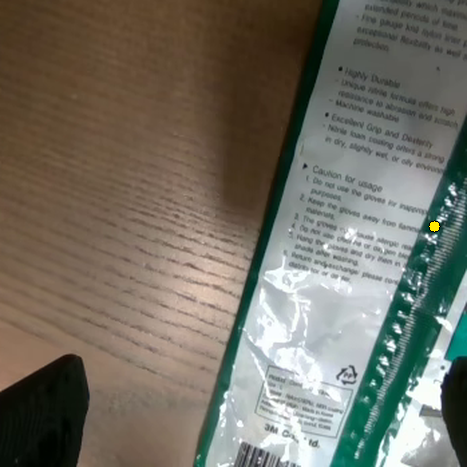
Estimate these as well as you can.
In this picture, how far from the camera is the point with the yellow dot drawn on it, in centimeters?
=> About 14.9 cm from the camera.
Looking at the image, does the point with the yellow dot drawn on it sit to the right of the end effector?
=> yes
